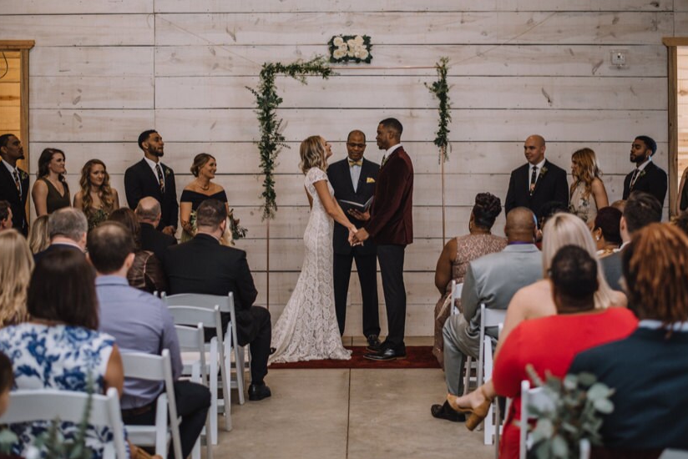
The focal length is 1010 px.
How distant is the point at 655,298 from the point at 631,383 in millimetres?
241

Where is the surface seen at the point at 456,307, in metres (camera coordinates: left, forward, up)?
(-0.67, 6.00, -0.47)

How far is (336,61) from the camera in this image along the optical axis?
8.69 m

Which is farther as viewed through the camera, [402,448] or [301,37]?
[301,37]

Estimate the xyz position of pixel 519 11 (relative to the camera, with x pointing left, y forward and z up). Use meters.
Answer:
(-1.51, 8.68, 1.88)

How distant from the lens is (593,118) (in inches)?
344

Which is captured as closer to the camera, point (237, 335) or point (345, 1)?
point (237, 335)

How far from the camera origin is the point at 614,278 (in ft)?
15.3

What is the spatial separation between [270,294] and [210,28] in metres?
2.36

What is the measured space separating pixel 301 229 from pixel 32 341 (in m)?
5.78

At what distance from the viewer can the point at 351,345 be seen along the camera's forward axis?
8172 mm

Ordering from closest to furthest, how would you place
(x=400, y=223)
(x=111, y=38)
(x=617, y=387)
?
(x=617, y=387)
(x=400, y=223)
(x=111, y=38)

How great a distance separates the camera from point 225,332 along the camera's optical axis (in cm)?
592

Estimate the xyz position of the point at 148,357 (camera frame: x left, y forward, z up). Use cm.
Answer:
(68, 353, -45)

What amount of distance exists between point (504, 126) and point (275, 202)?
6.90ft

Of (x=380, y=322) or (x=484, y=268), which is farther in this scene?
(x=380, y=322)

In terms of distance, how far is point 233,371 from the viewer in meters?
6.73

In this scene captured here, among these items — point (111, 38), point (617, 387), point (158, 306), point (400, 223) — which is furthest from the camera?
point (111, 38)

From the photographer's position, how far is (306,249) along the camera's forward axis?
7.59 m

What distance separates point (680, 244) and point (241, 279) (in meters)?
3.44

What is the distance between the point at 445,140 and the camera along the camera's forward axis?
8.71 m

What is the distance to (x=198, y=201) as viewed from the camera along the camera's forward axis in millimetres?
8177

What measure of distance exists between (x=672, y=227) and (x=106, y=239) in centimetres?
215
